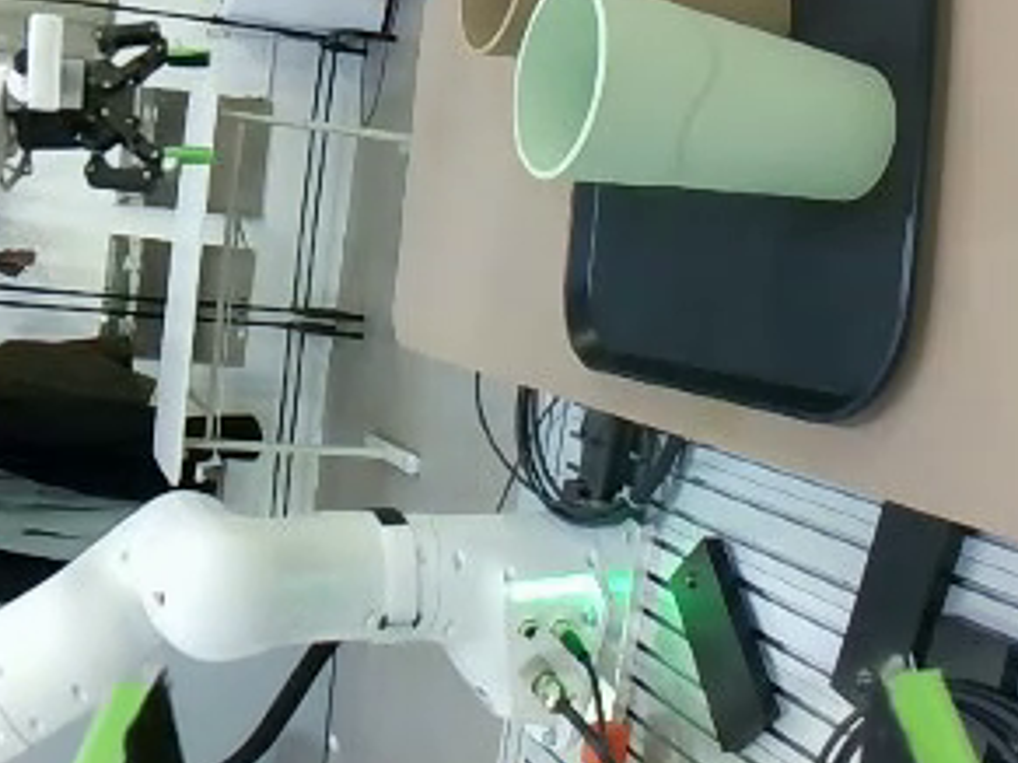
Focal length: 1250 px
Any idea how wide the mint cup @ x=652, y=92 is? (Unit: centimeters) about 7.3 cm
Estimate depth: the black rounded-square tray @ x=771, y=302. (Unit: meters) about 0.628 m
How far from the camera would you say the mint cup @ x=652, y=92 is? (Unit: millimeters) about 484 mm
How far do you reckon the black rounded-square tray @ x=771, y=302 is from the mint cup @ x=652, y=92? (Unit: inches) about 7.3 in
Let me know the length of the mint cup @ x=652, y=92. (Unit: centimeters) about 17.3 cm
